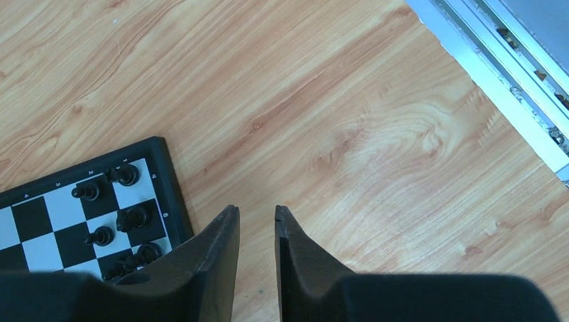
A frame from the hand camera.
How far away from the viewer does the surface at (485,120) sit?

The photo places the surface at (485,120) at a depth of 26.3 centimeters.

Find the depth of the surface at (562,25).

Relative to the camera, the surface at (562,25) sits at a depth of 28.8 centimeters.

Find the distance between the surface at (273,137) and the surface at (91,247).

The estimated distance from the surface at (91,247) to the surface at (273,137) is 17.2 centimeters.

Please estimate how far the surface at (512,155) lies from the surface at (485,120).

A straight line from the surface at (512,155) to the surface at (485,120) would be 3.1 centimeters long.

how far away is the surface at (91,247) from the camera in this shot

Along the camera's viewing axis, the surface at (91,247) is 27.7 centimeters out.

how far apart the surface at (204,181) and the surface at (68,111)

As the crow flies, the surface at (204,181) to the surface at (68,111) is 13.8 centimeters.

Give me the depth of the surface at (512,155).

The surface at (512,155) is at a depth of 26.0 centimeters.

